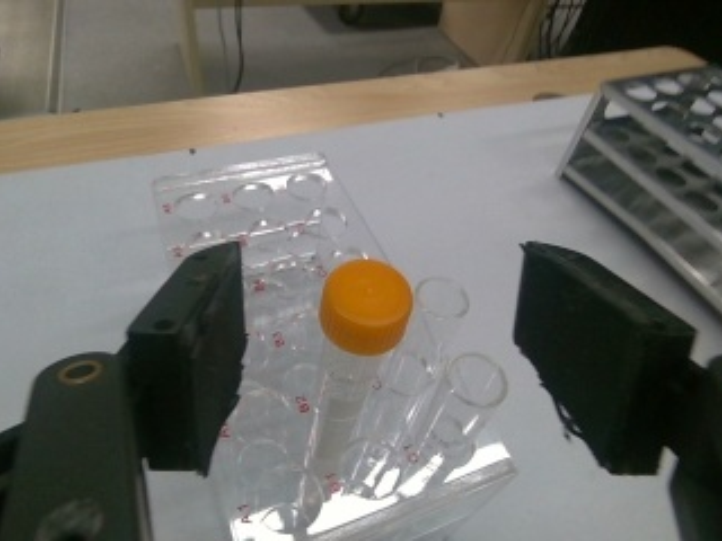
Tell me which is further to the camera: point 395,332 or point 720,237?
point 720,237

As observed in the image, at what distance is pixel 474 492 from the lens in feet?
0.447

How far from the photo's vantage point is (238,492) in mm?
127

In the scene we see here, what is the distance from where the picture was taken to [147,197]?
0.979 ft

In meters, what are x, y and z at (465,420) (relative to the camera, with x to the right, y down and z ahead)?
(0.032, 0.045, 0.150)

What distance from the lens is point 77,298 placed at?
24.2 cm

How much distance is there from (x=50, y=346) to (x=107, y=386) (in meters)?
0.197

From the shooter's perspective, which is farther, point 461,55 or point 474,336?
point 461,55

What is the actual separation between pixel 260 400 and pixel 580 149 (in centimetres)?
29.4

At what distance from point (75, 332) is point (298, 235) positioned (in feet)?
0.416

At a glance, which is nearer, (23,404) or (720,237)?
(23,404)

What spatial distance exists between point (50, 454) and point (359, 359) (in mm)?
72

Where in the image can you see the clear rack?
(289, 226)

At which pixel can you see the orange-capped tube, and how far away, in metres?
(364, 339), 0.109 metres

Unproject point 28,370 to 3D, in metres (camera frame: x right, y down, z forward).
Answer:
(-0.152, 0.046, 0.213)

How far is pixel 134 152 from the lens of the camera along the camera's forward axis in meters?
0.359

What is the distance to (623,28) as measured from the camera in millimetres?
1253

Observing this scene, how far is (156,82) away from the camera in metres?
1.694

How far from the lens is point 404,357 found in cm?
16.3
